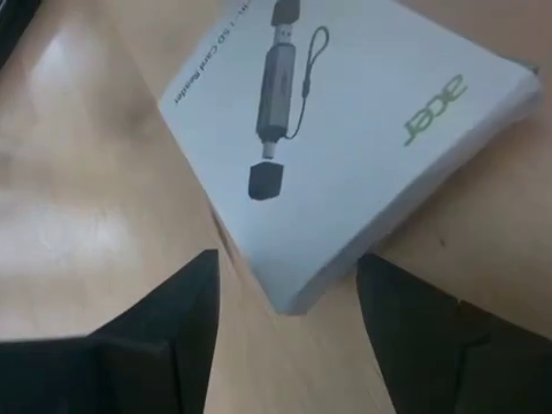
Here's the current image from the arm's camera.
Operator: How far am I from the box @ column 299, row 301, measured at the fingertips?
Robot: 1.0 cm from the fingertips.
